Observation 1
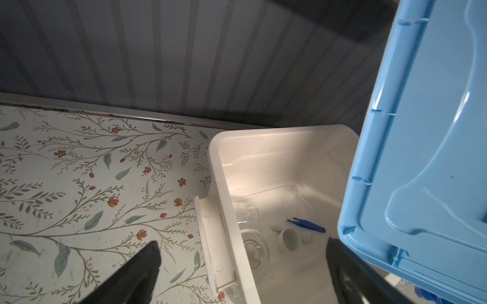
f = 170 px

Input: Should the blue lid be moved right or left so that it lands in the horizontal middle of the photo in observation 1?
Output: left
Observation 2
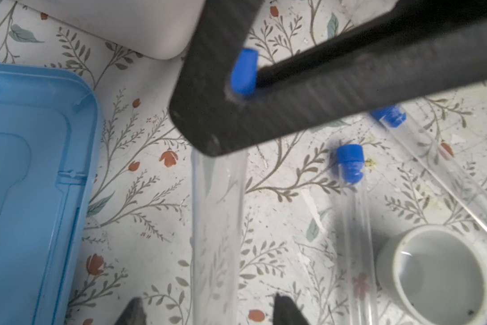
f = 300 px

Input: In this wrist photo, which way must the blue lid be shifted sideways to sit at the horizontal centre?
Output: left
